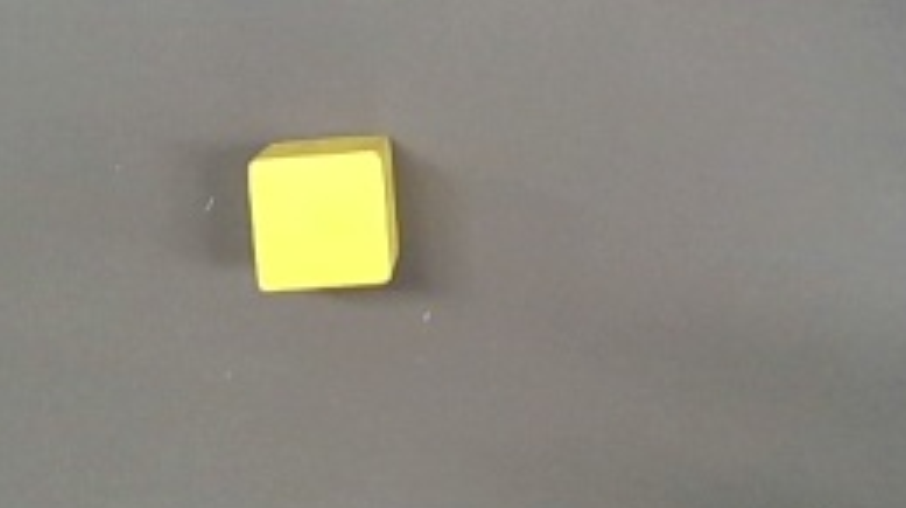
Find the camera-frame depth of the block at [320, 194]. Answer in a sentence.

The block at [320, 194] lies at roughly 49.4 centimetres from the camera.

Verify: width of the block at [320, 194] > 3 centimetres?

yes

